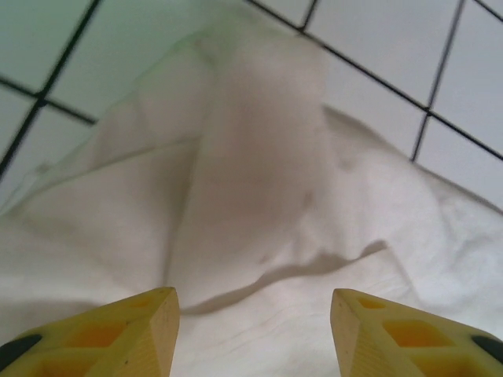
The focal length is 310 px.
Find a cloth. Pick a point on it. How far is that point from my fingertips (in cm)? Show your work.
Where the fingertips would meet: pixel (254, 303), depth ≈ 9.4 cm
Cloth: pixel (217, 186), depth ≈ 15.9 cm
Ahead = object depth - fingertip depth = 15.9 - 9.4 = 6.5 cm
Right of the fingertips ≈ -1.8 cm
Down from the fingertips ≈ -3.6 cm
Distance = √(ahead² + right² + down²) = √(6.5² + (-1.8)² + (-3.6)²) = 7.6 cm
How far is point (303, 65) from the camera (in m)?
0.179
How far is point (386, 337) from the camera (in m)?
0.064
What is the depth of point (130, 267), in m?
0.144
